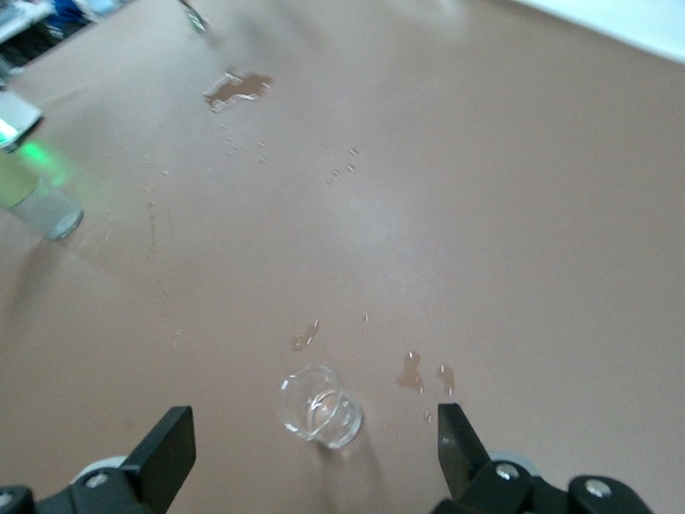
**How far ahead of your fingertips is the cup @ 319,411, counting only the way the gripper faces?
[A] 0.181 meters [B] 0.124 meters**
A

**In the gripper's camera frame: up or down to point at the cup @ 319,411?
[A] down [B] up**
A

